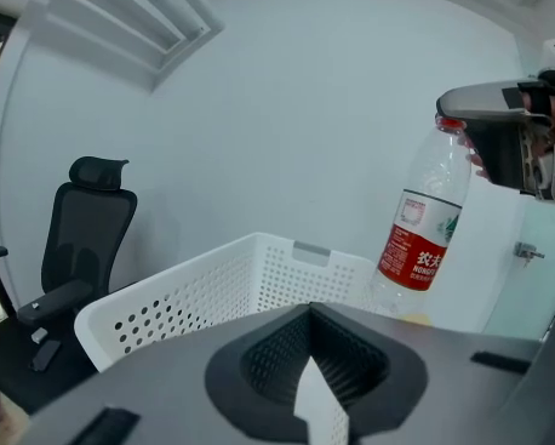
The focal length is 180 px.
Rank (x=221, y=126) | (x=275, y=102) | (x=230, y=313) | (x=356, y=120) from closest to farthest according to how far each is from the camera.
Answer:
(x=230, y=313) < (x=356, y=120) < (x=275, y=102) < (x=221, y=126)

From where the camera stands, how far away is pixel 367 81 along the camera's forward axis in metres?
0.664

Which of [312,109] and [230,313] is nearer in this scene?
[230,313]

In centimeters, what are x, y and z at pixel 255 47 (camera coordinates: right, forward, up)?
(-16.9, 79.7, 97.8)

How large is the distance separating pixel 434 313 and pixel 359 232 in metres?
0.609

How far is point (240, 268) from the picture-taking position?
35.8cm

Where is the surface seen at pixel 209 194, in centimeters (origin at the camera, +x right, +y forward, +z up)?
(-37.1, 97.4, 14.7)

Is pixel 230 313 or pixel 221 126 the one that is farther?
pixel 221 126

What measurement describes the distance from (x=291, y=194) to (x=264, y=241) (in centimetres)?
48.2

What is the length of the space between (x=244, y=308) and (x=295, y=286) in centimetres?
12.4

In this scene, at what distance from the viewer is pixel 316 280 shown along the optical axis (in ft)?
1.225

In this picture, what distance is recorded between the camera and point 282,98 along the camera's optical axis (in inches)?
31.31

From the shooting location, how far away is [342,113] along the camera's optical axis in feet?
2.378

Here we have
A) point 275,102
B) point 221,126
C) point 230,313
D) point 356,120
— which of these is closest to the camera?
point 230,313

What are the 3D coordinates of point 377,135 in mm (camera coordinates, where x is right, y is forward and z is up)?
(441, 692, 398)

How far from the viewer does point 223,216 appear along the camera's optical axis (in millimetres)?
964

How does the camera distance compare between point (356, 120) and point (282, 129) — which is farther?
point (282, 129)

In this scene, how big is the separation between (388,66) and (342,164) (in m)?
0.584

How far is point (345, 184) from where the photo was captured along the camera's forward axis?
0.765 m

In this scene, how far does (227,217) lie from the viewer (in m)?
0.958

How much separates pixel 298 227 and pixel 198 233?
57.9 cm

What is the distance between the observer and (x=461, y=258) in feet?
2.045

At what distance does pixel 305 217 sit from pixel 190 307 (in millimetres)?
665
